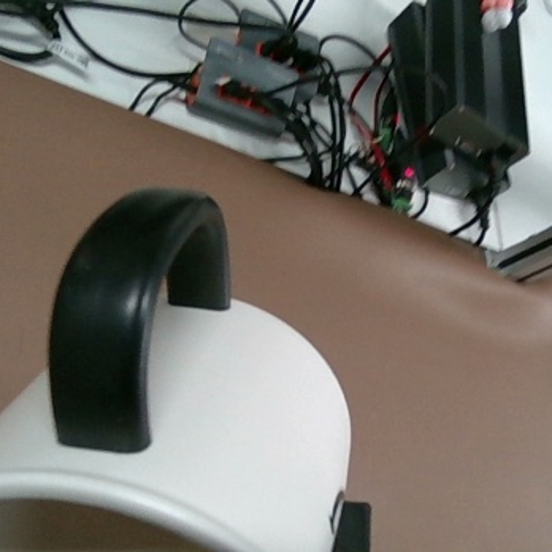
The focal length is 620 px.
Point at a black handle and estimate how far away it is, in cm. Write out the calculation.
Location: (157, 233)
Edge pixels: (58, 439), (199, 194)
Size in the image = sqrt((199 - 58)^2 + (439 - 194)^2) = 283 px
Real size: about 5.4 cm
Depth = focal length * real size / size in the image = 620 * 5.4 / 283 = 11.8 cm
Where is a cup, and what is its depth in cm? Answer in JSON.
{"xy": [178, 454], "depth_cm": 11.1}
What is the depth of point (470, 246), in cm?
76.7
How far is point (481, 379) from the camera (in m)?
0.699
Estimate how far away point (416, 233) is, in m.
0.707
